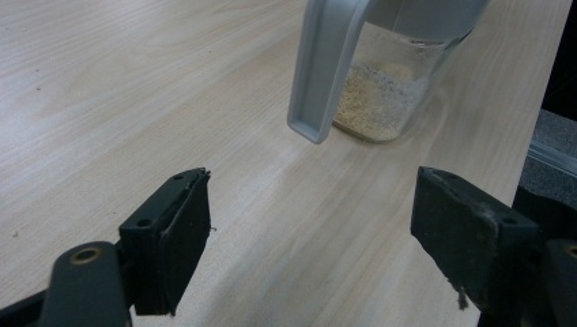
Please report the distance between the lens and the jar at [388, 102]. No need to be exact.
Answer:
The jar at [388, 102] sits about 16cm away.
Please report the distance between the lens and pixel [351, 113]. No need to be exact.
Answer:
Pixel [351, 113] sits about 17cm away.
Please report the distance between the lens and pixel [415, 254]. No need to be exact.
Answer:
Pixel [415, 254] sits about 14cm away.
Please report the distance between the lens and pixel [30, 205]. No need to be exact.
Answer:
Pixel [30, 205] sits about 14cm away.
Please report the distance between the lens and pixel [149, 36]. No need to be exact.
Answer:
Pixel [149, 36] sits about 23cm away.
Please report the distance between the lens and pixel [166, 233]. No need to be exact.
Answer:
Pixel [166, 233] sits about 7cm away.
